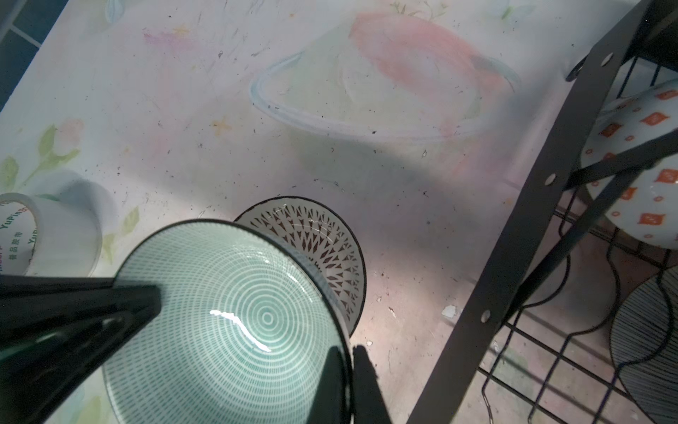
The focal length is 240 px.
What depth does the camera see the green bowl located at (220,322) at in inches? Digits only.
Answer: 5.3
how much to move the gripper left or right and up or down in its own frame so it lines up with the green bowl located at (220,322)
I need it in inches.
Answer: 2.7 left; 0.8 down
